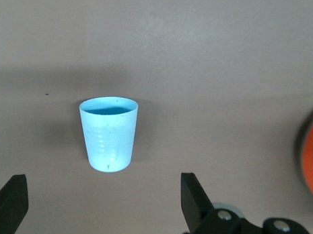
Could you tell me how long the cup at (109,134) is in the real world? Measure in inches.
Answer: 3.9
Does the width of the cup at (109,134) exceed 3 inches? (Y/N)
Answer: N.
